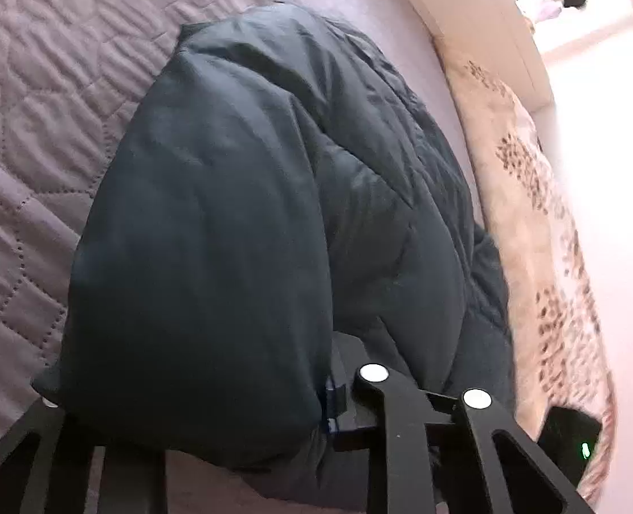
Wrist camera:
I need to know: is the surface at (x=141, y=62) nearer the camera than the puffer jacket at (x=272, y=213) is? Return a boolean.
false
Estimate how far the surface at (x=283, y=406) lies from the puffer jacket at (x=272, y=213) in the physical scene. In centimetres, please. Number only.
4.8
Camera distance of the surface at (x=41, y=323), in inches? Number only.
3.7
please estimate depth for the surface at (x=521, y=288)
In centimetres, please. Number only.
72.1
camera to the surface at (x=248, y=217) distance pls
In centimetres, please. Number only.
8.2
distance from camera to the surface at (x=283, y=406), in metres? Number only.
0.076
